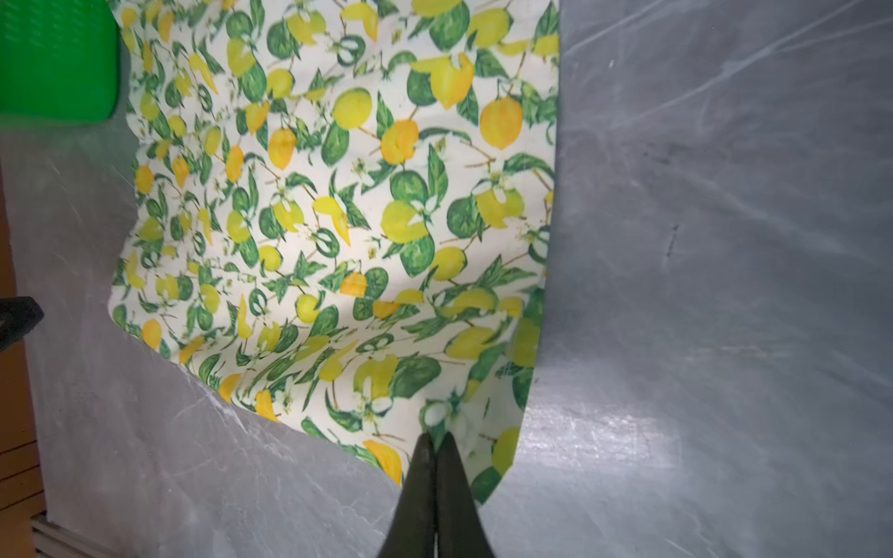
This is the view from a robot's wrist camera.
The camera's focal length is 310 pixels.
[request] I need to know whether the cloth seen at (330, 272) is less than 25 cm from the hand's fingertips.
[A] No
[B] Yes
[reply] B
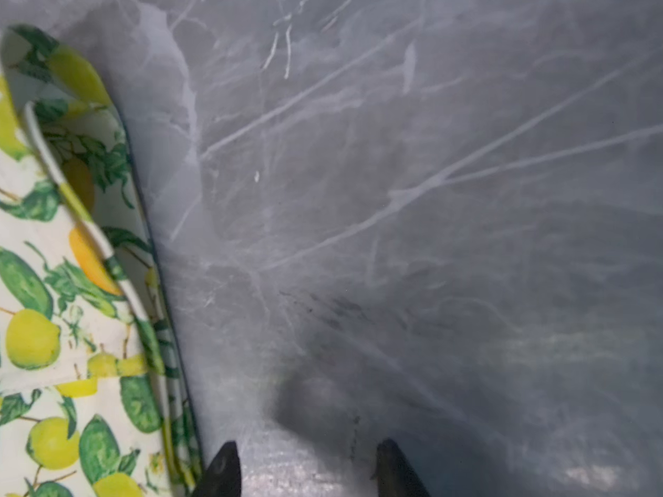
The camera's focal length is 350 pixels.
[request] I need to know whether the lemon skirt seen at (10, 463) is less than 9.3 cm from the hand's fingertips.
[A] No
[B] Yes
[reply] A
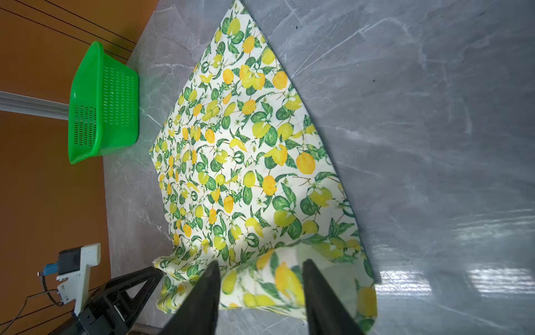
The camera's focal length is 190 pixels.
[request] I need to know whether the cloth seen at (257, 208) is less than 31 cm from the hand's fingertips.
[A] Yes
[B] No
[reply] A
